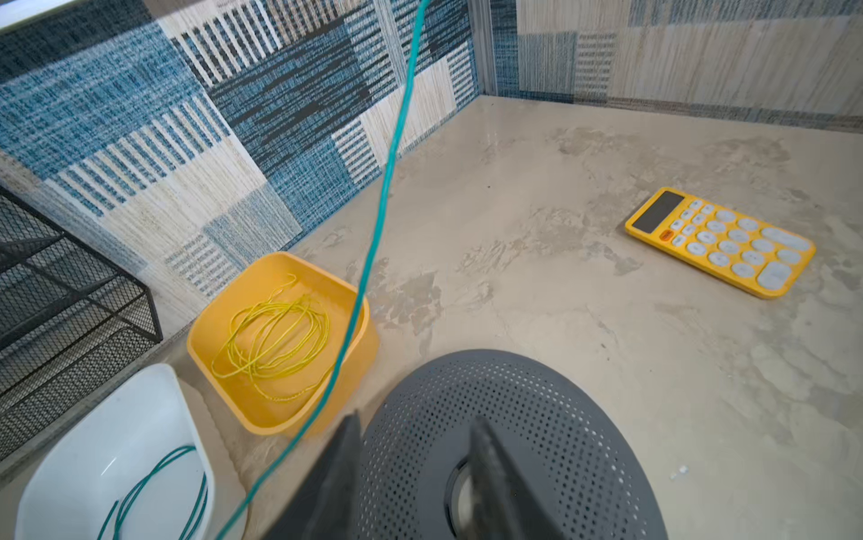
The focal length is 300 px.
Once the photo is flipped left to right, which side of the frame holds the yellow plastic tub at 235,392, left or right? right
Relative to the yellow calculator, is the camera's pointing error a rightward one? no
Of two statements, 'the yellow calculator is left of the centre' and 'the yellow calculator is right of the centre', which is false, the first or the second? the first
